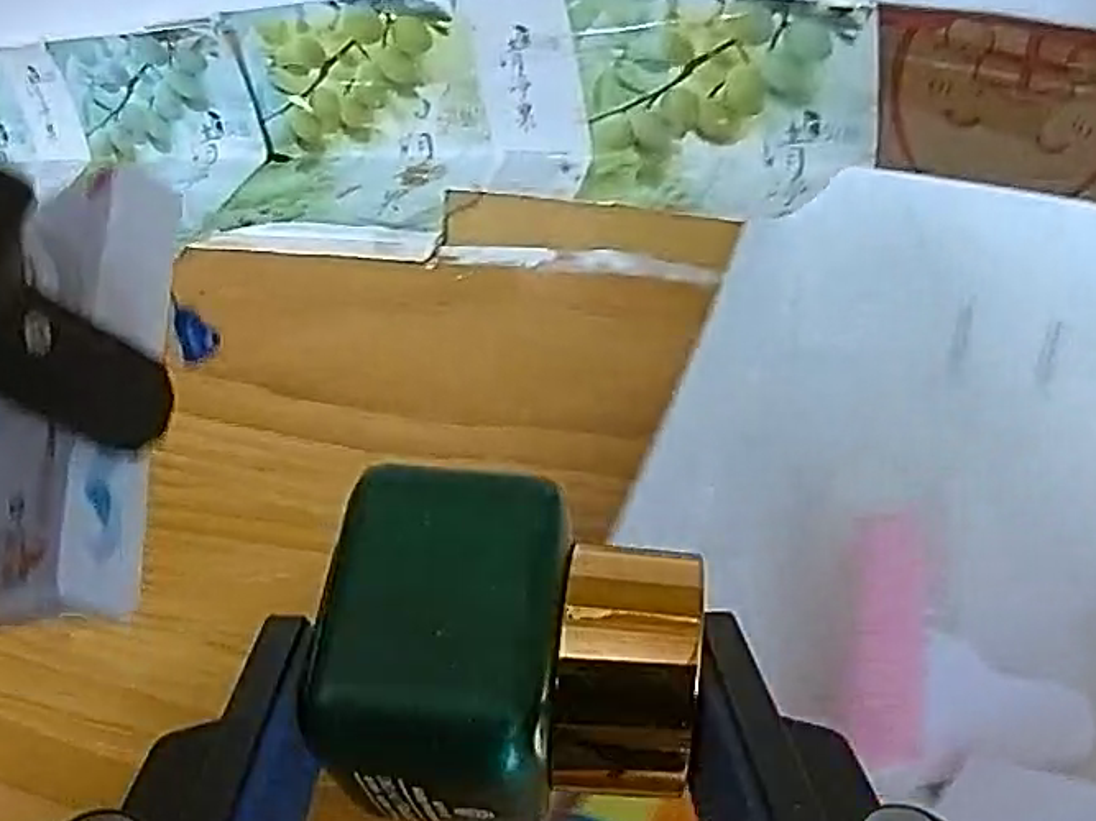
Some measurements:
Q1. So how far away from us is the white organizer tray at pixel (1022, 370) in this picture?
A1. Somewhere near 38.3 cm.

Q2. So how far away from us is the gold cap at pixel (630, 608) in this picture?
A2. Somewhere near 11.0 cm.

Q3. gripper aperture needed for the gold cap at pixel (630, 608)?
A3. I'd put it at 1.6 cm.

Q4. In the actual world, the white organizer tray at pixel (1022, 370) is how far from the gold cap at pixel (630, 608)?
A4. approx 34.1 cm

